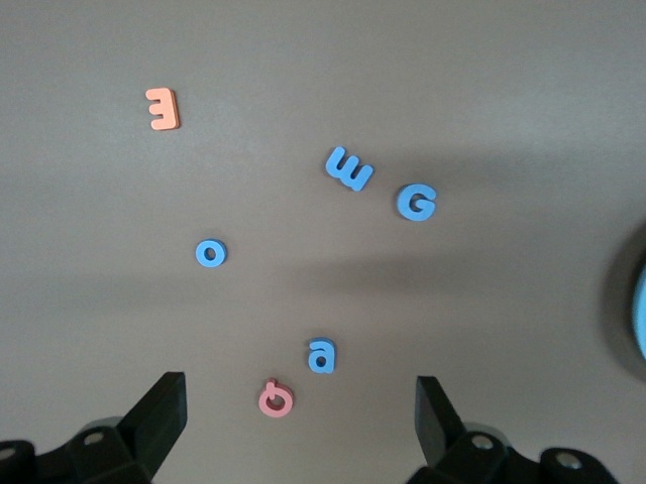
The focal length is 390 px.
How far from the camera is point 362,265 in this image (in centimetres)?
35.0

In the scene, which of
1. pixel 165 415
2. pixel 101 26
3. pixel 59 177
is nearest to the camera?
pixel 165 415

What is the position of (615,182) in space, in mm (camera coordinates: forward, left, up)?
(333, -248, 55)

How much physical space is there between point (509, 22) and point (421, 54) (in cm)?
7.2

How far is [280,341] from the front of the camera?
36.7cm

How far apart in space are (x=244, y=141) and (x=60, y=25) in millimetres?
165

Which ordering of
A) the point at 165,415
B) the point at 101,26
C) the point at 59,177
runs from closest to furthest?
the point at 165,415
the point at 101,26
the point at 59,177

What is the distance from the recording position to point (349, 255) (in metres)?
0.35

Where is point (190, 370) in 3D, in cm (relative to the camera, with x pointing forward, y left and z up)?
(37.4, 13.0, -11.9)

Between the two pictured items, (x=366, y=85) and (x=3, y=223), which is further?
(x=3, y=223)

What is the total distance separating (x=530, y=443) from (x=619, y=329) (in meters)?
0.14

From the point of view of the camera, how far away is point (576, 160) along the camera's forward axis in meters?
0.33

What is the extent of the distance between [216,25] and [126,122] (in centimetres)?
10.7

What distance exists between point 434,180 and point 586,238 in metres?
0.15

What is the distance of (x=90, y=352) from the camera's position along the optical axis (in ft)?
1.21

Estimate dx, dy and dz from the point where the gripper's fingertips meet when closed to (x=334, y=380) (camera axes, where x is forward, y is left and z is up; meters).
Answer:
(0.213, -0.018, -0.068)

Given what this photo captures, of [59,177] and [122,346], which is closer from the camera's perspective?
[59,177]

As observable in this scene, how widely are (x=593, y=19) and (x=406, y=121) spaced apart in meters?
0.16

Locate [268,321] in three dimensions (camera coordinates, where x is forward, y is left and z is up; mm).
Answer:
(362, 53, -69)

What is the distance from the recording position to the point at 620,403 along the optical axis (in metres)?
0.39

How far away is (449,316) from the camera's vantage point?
362 mm

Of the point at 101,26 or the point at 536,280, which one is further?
the point at 536,280

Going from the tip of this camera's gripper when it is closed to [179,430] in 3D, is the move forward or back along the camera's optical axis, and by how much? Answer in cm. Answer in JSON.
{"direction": "back", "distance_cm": 1.9}

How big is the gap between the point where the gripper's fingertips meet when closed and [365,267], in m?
0.20

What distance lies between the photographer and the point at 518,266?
351 mm

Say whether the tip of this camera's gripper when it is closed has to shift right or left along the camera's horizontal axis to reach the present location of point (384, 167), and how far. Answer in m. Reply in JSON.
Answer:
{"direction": "right", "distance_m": 0.059}

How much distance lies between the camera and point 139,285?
35.3 cm
